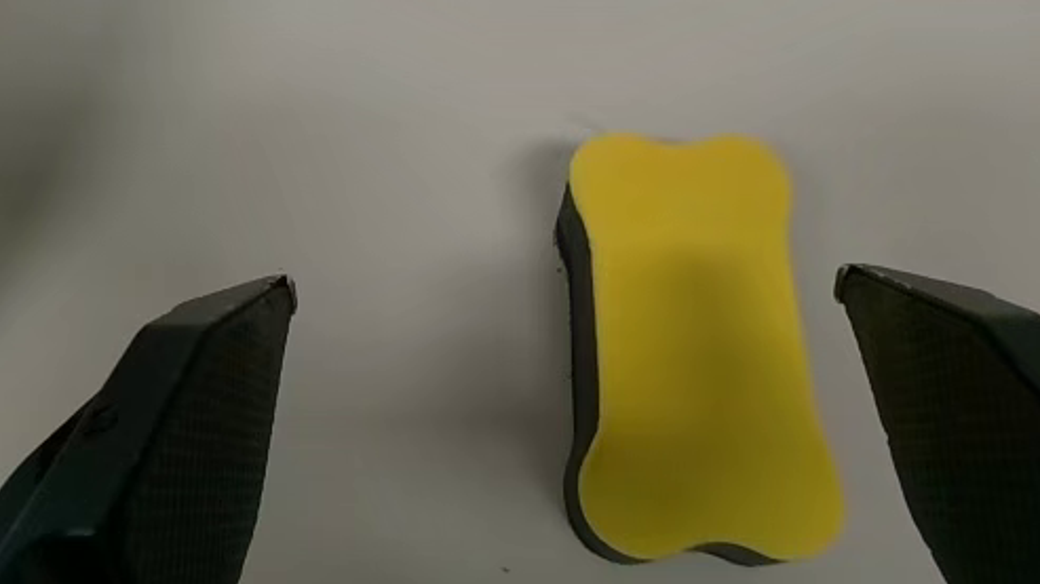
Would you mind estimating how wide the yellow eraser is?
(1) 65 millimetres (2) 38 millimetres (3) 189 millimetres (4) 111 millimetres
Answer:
2
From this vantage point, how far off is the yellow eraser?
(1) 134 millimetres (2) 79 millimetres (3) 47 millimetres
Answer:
1
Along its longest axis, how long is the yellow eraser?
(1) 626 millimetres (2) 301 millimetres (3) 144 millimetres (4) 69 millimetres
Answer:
4
